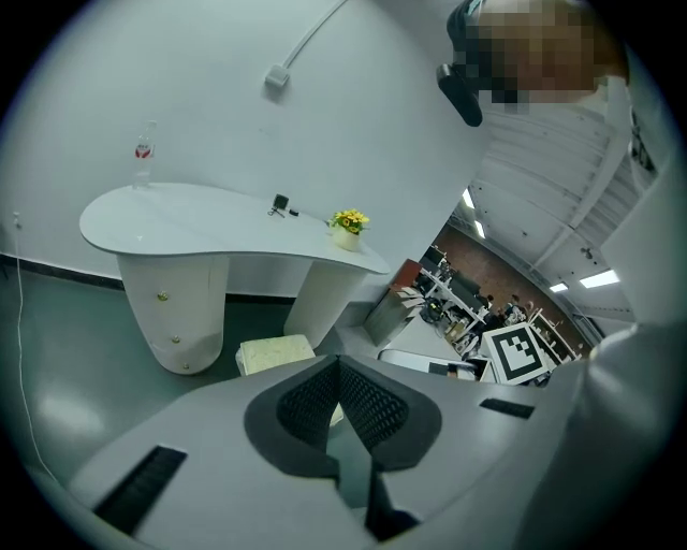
Distance from point (459, 342) to point (264, 176) (cm)?
Answer: I'd say 400cm.
Which is the more distant of point (264, 176) and point (359, 324)?
Answer: Point (359, 324), by depth.
What's the camera's distance to point (467, 307) (cm)?
Answer: It's roughly 276cm from the lens.
distance from camera to point (395, 385) (cm)?
Answer: 6cm or so.
Depth to point (379, 304), please. Measure in cm.
Answer: Somewhere near 188cm.
Is it more than 400cm from the camera to point (414, 301)?
Answer: no
